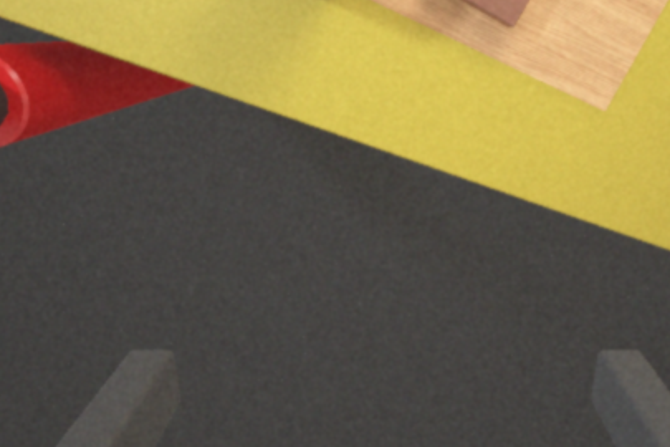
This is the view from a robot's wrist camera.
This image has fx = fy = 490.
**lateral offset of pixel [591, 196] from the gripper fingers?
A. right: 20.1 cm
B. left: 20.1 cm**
A

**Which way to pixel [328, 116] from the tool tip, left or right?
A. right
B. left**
B

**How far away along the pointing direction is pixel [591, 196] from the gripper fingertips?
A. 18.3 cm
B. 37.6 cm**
B

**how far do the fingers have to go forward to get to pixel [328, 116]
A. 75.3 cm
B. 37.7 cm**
B

